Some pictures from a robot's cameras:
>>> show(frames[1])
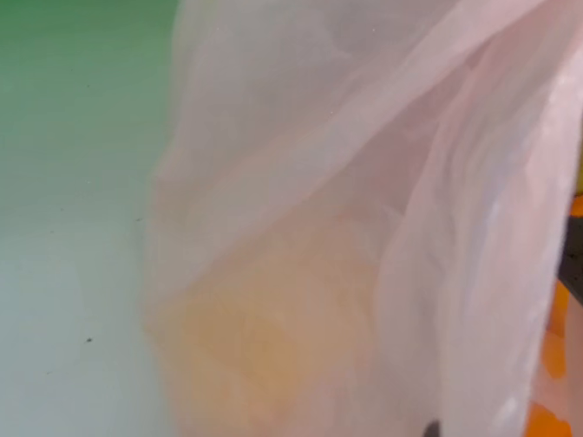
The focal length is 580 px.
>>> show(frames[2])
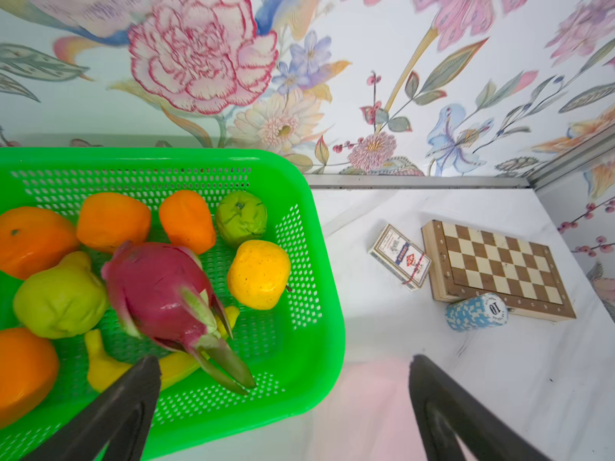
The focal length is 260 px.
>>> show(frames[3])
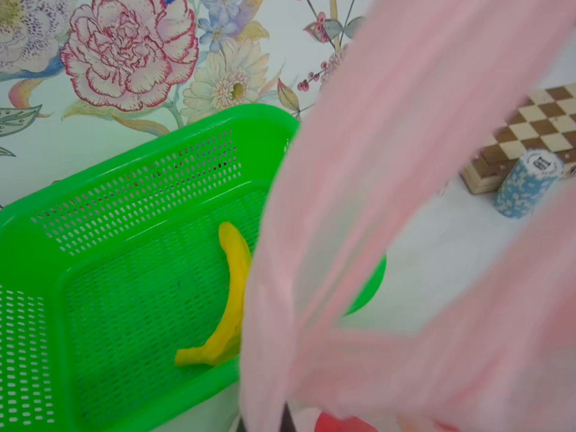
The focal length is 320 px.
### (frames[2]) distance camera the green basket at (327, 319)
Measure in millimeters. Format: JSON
{"estimate_mm": 266}

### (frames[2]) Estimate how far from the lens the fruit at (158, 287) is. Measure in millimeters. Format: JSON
{"estimate_mm": 228}

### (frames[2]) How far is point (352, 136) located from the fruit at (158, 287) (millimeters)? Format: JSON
{"estimate_mm": 355}

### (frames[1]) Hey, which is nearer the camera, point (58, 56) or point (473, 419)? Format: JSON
{"estimate": "point (473, 419)"}

